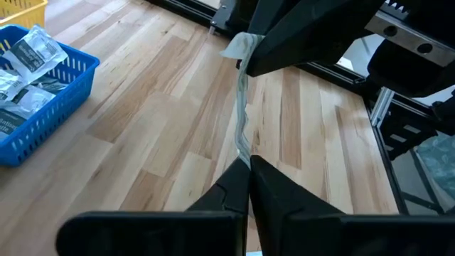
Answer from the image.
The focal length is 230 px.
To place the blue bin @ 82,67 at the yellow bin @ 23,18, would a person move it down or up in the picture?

up

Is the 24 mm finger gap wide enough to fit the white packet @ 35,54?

no

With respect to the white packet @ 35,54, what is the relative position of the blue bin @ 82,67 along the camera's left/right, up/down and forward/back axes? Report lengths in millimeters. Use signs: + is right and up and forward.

+44, -11, +20

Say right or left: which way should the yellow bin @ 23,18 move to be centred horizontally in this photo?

right

